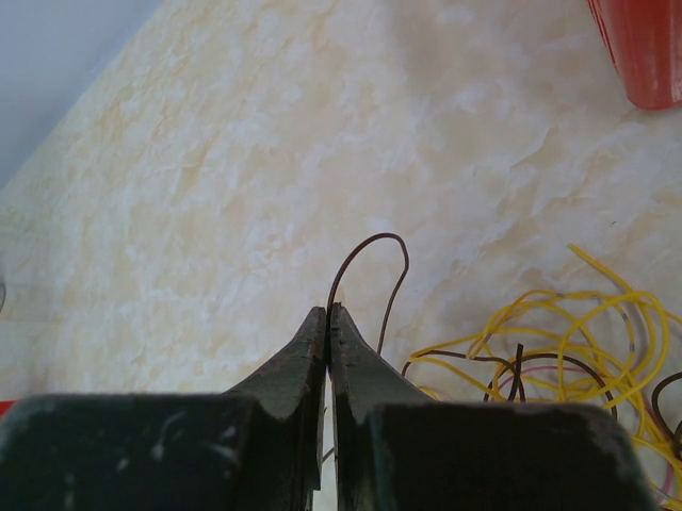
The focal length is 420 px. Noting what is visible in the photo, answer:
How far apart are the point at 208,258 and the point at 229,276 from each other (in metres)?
0.03

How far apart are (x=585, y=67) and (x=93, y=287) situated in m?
0.47

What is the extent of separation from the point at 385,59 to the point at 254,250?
0.16 metres

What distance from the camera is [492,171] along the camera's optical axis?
0.22 m

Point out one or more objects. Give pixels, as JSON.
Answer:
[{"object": "dark brown wire", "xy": [375, 236]}]

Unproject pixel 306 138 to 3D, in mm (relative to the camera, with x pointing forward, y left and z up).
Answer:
(300, 25, 87)

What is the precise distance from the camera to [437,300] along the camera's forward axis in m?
0.22

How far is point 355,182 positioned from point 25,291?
522 millimetres

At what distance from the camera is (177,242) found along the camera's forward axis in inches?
14.48

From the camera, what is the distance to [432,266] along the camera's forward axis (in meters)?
0.23

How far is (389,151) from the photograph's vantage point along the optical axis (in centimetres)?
25.7

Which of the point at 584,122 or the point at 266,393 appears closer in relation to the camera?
the point at 266,393

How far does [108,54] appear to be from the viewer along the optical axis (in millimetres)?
536

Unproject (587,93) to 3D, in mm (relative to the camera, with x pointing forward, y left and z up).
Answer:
(197, -118, 79)

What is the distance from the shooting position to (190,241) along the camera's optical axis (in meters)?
0.36

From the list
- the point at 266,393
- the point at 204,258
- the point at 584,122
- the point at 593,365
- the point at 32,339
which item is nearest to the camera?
the point at 266,393

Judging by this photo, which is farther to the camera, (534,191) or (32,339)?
(32,339)

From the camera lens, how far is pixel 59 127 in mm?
594
